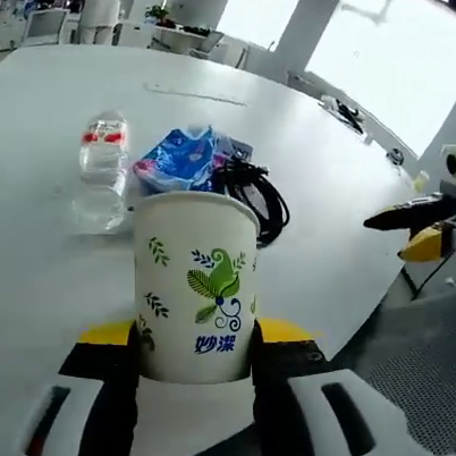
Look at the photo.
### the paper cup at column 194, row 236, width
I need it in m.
0.052m

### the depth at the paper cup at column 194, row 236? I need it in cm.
9.5cm

